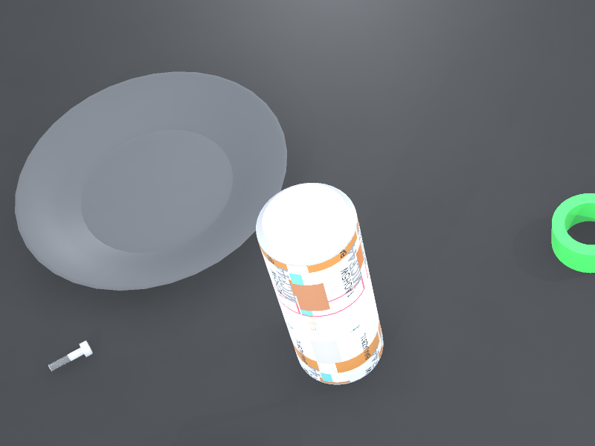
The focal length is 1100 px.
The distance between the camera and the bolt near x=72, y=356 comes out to 69.3 cm.
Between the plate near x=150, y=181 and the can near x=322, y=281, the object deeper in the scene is the plate.
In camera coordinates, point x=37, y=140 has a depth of 82.3 cm.
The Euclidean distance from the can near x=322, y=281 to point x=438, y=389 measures 12.4 cm.
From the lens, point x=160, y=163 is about 78.2 cm away.
